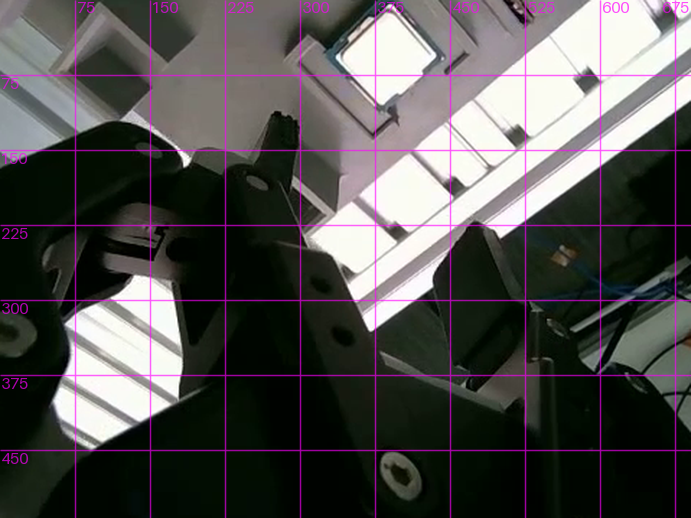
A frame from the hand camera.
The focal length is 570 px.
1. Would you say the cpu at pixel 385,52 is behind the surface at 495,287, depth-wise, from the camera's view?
yes
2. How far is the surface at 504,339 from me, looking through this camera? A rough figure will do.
128 mm
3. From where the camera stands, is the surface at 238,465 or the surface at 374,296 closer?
the surface at 238,465
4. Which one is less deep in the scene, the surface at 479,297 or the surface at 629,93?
the surface at 479,297
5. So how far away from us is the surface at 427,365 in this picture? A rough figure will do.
1554 mm
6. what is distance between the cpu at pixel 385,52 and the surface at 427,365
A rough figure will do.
1383 mm
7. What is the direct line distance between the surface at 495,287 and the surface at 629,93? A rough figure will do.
187 mm
